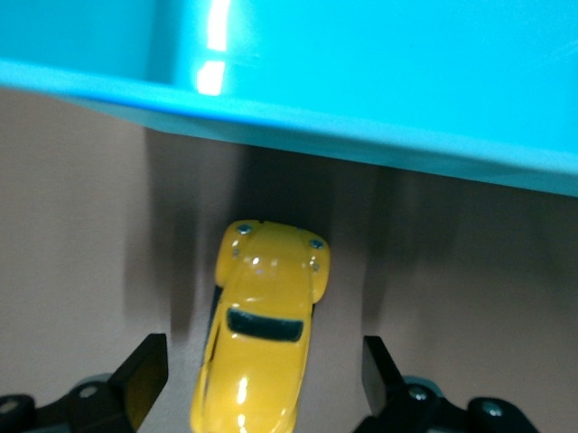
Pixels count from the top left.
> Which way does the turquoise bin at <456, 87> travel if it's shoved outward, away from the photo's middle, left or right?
right
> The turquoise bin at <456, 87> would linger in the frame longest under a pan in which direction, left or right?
right
